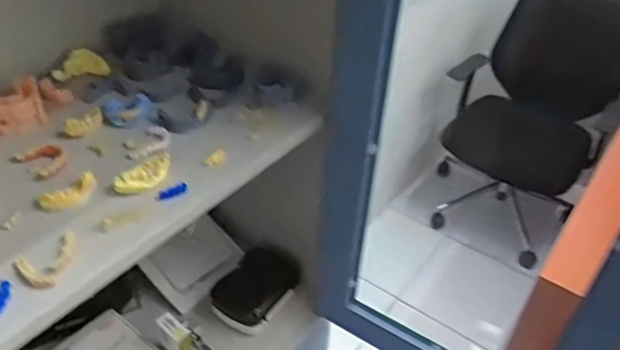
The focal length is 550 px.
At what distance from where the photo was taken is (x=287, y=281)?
943mm

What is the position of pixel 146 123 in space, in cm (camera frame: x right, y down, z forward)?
(-19.9, -6.3, 67.1)

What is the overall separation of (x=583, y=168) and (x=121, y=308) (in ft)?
4.860

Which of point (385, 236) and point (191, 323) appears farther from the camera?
point (385, 236)

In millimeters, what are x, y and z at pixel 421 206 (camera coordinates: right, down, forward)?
(473, 132, 2344)

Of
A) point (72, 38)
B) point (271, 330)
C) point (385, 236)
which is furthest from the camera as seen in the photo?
point (385, 236)

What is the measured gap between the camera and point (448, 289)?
202.5 cm

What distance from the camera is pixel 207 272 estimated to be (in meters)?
0.981

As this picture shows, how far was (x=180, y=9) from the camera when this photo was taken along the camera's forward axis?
35.39 inches

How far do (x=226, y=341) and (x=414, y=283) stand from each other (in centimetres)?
127.1

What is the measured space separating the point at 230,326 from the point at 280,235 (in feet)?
0.623

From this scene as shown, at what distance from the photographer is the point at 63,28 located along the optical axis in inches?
30.12

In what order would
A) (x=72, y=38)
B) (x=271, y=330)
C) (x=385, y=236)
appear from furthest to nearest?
1. (x=385, y=236)
2. (x=271, y=330)
3. (x=72, y=38)

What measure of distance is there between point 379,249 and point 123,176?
1.499 meters

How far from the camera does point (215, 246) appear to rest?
1.007 m

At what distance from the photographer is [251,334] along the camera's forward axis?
2.900 feet

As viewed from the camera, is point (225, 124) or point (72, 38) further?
point (72, 38)

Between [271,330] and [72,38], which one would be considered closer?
[72,38]

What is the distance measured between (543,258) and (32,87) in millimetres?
1645

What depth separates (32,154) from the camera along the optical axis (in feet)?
2.038

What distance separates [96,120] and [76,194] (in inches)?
4.97

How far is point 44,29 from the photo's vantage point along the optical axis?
0.754 m

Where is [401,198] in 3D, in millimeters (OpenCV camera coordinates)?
(389, 102, 2349)
